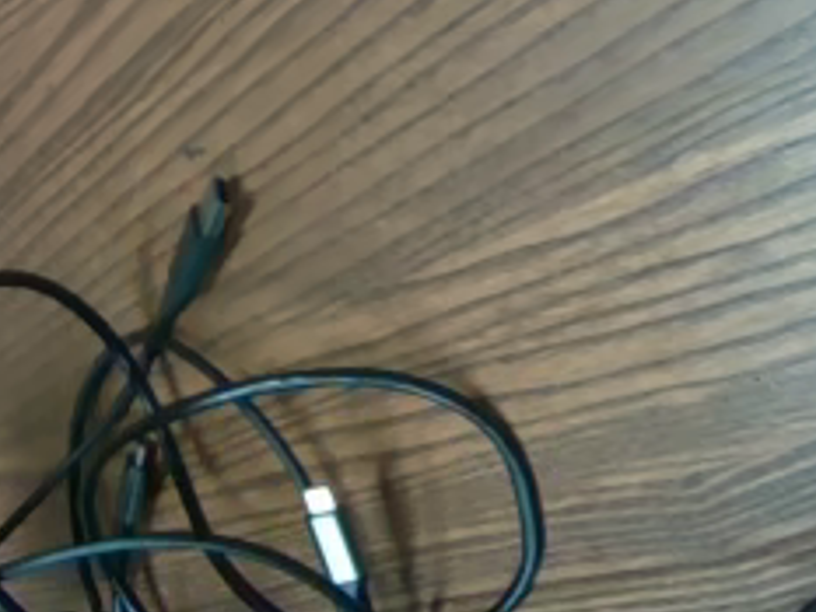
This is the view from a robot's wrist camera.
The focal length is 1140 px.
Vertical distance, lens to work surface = 25.2 cm.
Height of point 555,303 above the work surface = 0.0 cm.
